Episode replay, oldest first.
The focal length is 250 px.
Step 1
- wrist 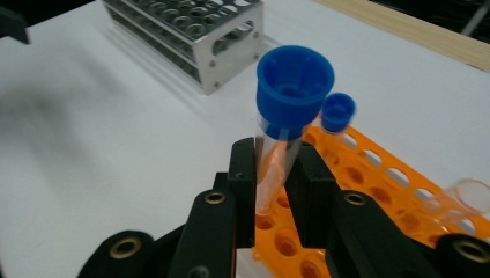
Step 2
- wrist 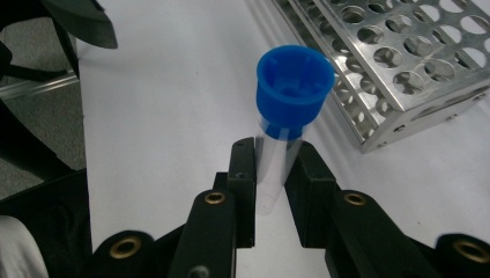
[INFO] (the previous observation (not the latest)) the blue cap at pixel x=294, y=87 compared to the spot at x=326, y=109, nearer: The blue cap at pixel x=294, y=87
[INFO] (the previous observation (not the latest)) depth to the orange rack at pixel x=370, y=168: 18.8 centimeters
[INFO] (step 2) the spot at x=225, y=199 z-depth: 6.8 centimeters
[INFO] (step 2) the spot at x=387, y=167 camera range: 21.6 centimeters
